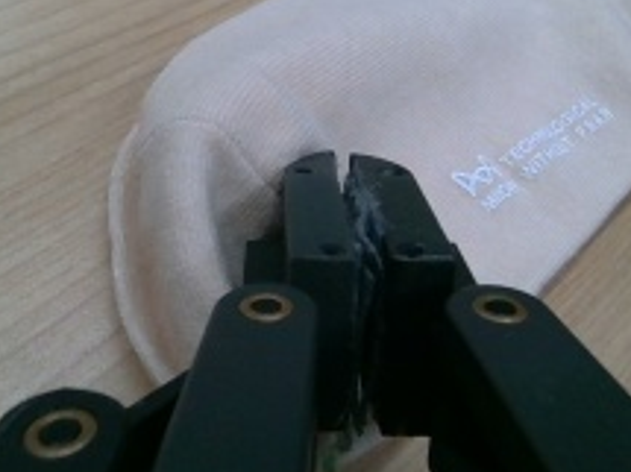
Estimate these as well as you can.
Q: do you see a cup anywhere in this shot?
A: No, there's no cup in view.
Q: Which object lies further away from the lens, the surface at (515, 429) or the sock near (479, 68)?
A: sock near (479, 68)
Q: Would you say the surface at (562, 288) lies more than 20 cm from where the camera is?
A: nope
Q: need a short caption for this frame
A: Black gripper over a pale sock on a wooden surface
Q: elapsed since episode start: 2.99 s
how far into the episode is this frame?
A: It's 2.99 s into the episode.
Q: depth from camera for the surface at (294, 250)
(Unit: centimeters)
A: 7.6
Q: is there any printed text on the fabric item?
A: Yes, in white lettering
